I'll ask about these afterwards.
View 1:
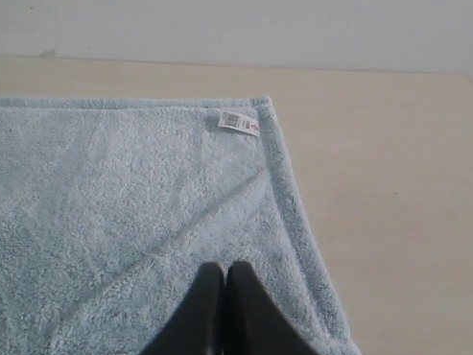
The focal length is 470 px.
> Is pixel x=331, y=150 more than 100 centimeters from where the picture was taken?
No
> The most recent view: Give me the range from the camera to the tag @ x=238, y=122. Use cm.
52.4 centimeters
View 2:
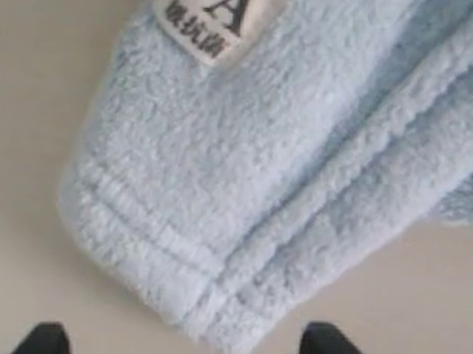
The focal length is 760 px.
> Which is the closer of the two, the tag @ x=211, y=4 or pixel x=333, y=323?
The tag @ x=211, y=4
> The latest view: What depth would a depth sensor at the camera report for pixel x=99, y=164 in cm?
16.5 centimeters
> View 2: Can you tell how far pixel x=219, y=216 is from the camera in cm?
16.6 centimeters
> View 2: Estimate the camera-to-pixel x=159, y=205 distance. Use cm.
16.5 centimeters
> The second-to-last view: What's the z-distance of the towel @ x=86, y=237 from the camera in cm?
36.8 centimeters
